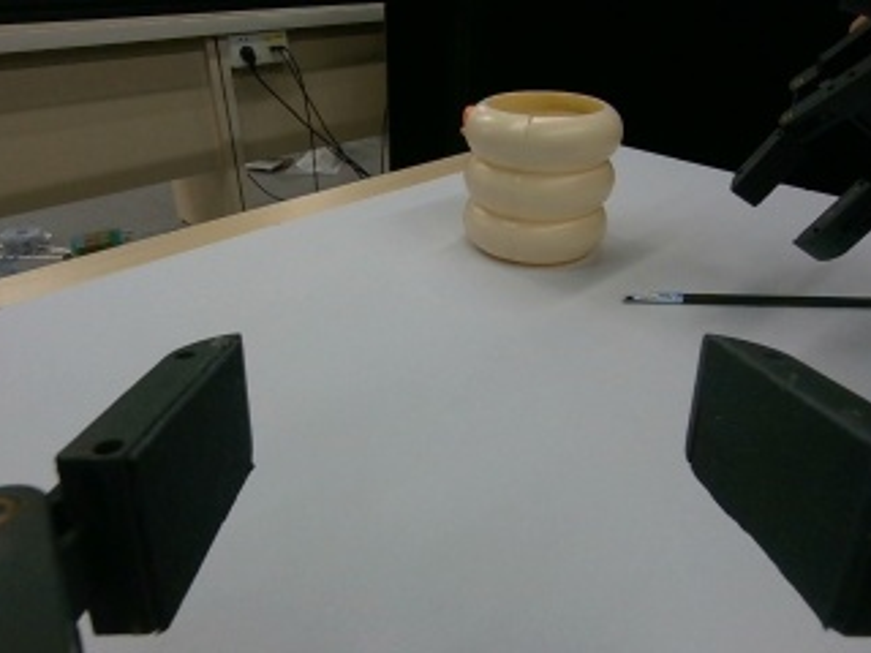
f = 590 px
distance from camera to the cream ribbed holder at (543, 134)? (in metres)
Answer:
~0.363 m
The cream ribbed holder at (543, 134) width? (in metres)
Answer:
~0.100 m
